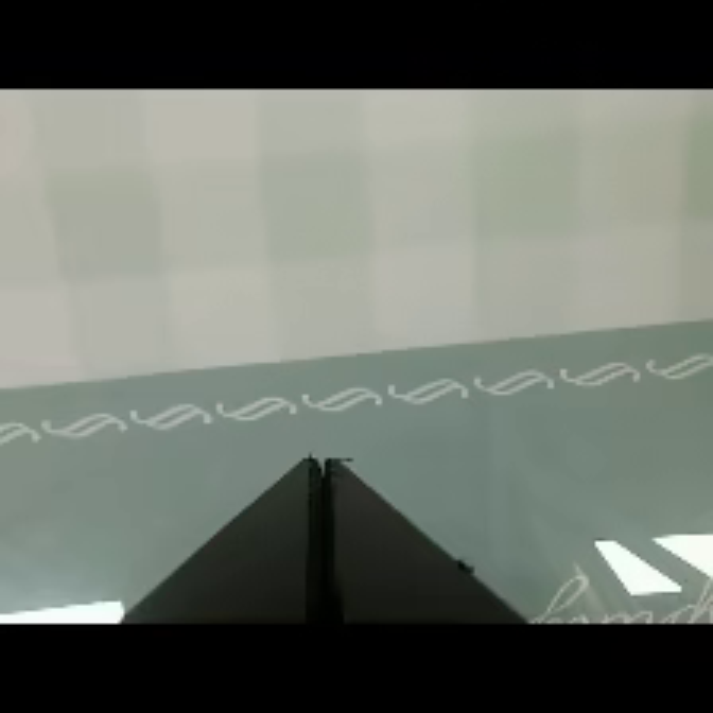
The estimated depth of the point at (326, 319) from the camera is 30 cm.
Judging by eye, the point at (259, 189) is 28 cm from the camera.
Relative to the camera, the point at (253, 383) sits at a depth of 31 cm.
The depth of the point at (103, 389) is 31 cm.
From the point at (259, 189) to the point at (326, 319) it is 6 cm.
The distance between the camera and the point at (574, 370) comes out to 31 cm.
